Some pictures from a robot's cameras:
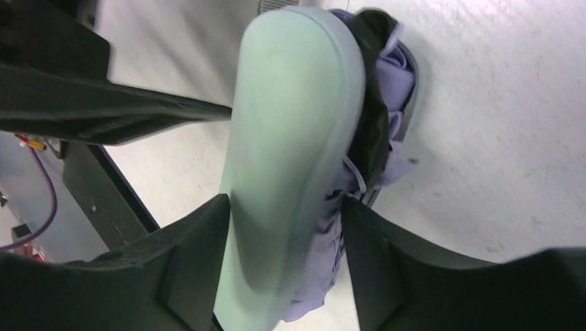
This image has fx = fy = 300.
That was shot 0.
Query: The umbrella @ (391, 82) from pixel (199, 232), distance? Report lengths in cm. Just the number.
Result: 9.3
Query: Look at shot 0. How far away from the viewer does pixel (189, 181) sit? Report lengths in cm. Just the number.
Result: 27.6
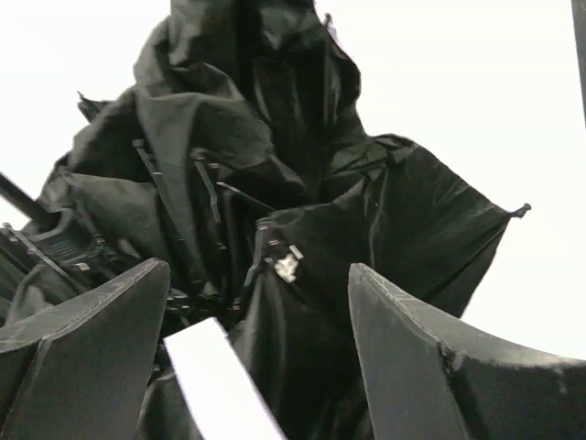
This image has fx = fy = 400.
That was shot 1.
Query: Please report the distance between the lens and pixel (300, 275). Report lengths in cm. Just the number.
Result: 23.1
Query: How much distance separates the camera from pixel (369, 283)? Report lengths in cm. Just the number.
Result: 11.9
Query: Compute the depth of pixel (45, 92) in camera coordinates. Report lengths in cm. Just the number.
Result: 60.8
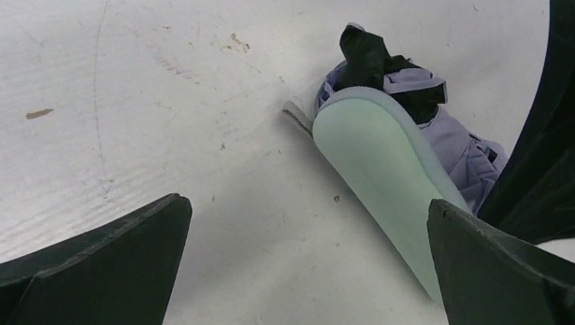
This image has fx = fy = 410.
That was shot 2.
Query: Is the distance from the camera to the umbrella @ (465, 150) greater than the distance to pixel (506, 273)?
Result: yes
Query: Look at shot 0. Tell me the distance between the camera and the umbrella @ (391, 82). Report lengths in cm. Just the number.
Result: 12.2
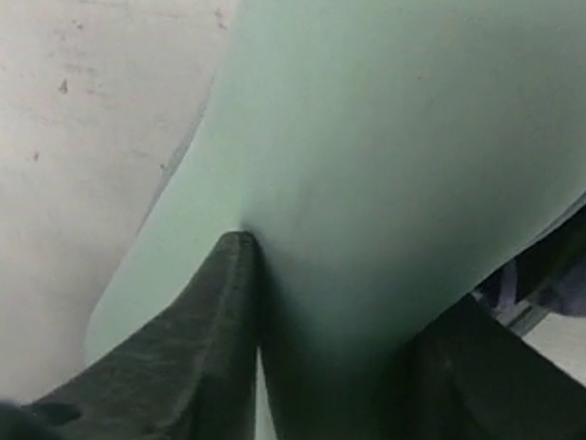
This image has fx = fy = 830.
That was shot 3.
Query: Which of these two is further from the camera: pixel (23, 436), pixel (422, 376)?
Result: pixel (422, 376)
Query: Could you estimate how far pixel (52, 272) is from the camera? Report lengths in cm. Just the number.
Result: 29.5
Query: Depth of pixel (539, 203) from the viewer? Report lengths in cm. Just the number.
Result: 9.7
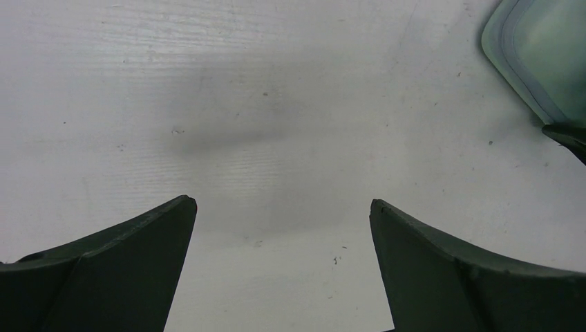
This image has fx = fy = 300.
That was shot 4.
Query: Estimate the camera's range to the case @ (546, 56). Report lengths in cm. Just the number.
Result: 27.7
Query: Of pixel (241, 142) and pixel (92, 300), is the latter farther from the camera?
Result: no
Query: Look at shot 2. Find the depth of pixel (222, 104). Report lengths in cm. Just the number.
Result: 26.9
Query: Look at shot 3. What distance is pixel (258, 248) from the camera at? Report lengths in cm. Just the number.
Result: 12.8
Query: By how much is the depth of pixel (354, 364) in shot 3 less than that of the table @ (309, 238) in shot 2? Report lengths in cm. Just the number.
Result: 15.4
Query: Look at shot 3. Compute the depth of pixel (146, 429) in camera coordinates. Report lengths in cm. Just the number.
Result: 6.6
